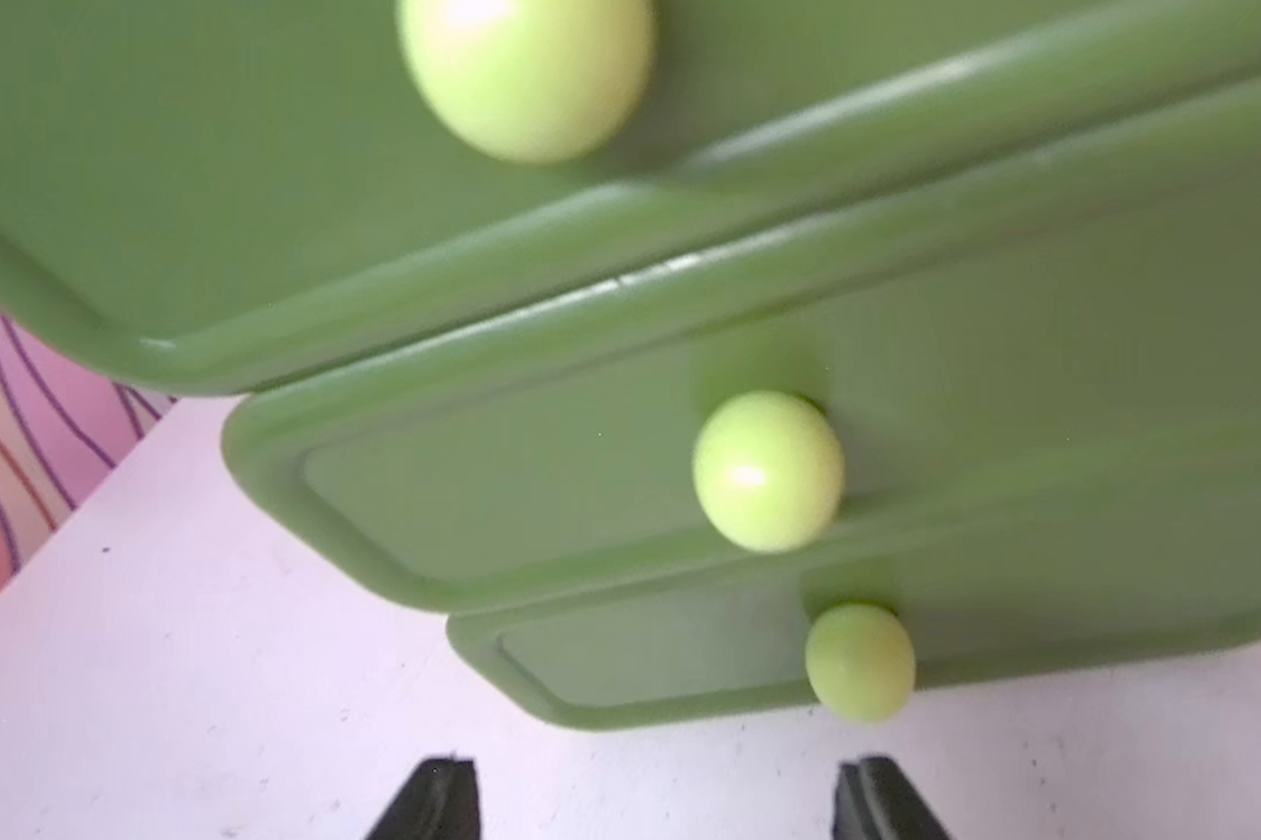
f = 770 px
Question: Across, is the bottom knob at <858, 660> bigger than 11 mm? Write 1 for yes and 0 for no.
Answer: 1

